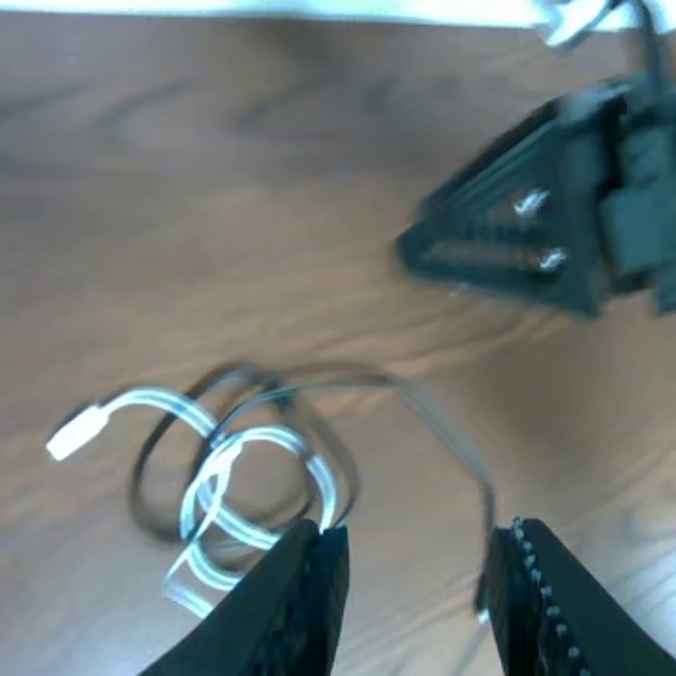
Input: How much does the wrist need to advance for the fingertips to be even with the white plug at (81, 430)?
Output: The white plug at (81, 430): 241 mm.
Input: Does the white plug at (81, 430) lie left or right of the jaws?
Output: I'm going with left.
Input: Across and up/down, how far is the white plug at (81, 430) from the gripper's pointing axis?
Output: It's 210 mm to the left and 144 mm down.
